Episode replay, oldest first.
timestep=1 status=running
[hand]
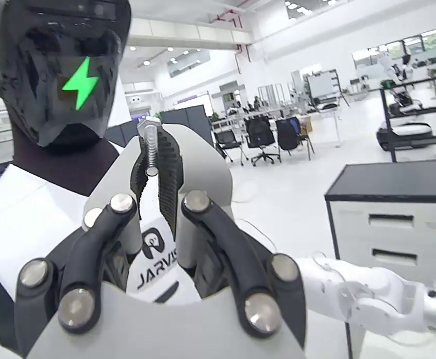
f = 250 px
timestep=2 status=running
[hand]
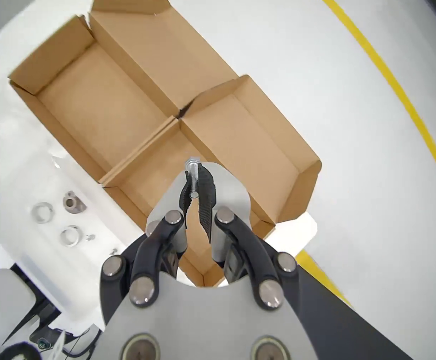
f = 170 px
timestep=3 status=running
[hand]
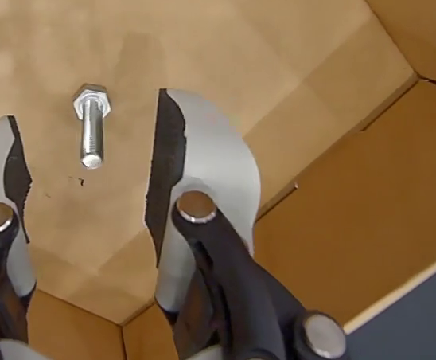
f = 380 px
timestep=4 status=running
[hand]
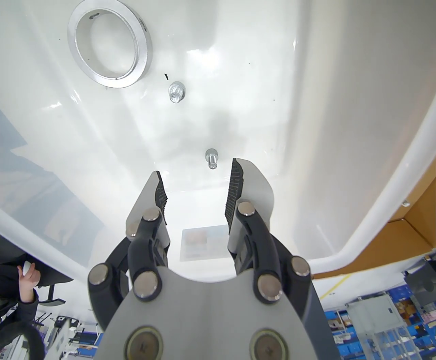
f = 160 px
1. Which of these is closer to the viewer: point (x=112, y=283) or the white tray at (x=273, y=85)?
point (x=112, y=283)
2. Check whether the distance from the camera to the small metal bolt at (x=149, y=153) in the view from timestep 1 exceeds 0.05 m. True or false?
true
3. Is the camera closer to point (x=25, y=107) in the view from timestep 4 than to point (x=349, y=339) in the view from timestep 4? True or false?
true
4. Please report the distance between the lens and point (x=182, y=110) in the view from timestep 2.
0.36 m
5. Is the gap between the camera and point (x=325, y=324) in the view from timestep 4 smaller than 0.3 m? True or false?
false
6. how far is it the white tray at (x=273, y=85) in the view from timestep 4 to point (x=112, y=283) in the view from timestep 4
0.16 m
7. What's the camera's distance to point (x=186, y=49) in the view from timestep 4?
0.11 m
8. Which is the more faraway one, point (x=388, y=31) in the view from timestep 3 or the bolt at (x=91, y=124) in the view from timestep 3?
point (x=388, y=31) in the view from timestep 3
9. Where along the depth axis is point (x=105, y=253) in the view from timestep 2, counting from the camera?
0.39 m
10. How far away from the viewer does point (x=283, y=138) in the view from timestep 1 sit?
3.67 m
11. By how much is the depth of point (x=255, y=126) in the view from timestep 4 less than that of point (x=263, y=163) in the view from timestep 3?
0.04 m
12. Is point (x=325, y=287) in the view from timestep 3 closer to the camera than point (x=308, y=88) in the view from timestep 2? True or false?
true
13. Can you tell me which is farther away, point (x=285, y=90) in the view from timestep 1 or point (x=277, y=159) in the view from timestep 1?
point (x=285, y=90) in the view from timestep 1
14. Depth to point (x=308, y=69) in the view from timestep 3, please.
0.17 m
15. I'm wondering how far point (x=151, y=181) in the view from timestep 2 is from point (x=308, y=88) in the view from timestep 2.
1.32 m
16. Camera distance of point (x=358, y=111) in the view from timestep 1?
5.06 m
